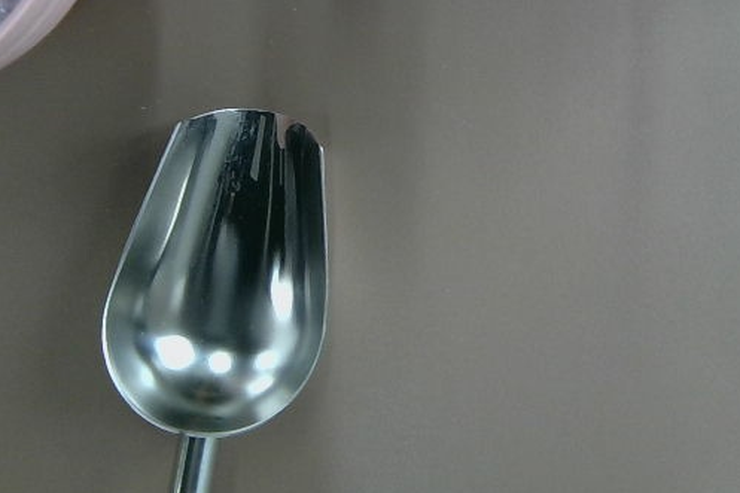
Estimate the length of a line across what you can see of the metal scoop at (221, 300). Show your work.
Real size ≈ 14.9 cm
Endpoints: (175, 430), (287, 117)
Size in the image = sqrt((287 - 175)^2 + (430 - 117)^2) = 332 px
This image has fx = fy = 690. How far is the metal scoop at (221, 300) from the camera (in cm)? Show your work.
Depth = focal length * real size / size in the image = 690 * 14.9 / 332 = 31.0 cm
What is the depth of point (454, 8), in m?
0.348
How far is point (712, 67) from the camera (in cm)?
35.3
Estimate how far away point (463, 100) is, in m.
0.349
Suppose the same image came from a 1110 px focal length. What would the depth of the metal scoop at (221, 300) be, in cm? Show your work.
Depth = focal length * real size / size in the image = 1110 * 14.9 / 332 = 49.8 cm
